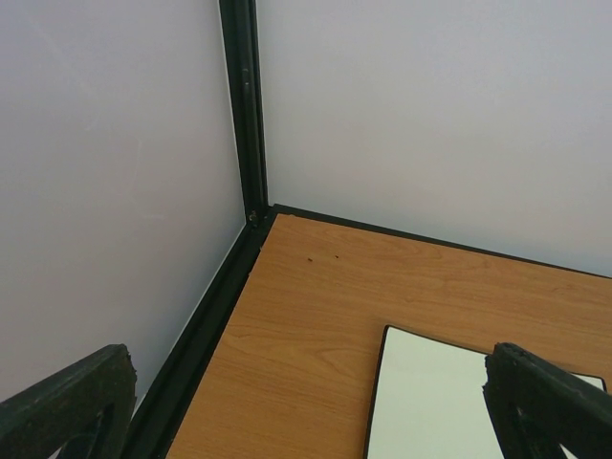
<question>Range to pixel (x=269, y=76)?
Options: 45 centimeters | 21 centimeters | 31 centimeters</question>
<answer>45 centimeters</answer>
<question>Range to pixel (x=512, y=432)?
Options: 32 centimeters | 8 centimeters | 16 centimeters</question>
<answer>8 centimeters</answer>
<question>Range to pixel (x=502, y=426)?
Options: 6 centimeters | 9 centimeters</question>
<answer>9 centimeters</answer>
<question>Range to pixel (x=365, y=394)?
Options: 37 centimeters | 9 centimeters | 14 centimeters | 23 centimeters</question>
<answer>37 centimeters</answer>
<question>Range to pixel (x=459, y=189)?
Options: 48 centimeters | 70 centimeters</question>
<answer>48 centimeters</answer>
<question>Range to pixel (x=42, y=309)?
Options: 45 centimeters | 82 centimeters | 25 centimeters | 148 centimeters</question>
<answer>25 centimeters</answer>
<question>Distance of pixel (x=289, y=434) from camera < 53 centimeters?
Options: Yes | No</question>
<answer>Yes</answer>
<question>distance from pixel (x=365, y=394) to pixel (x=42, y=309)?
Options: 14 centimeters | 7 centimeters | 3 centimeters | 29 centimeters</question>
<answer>29 centimeters</answer>
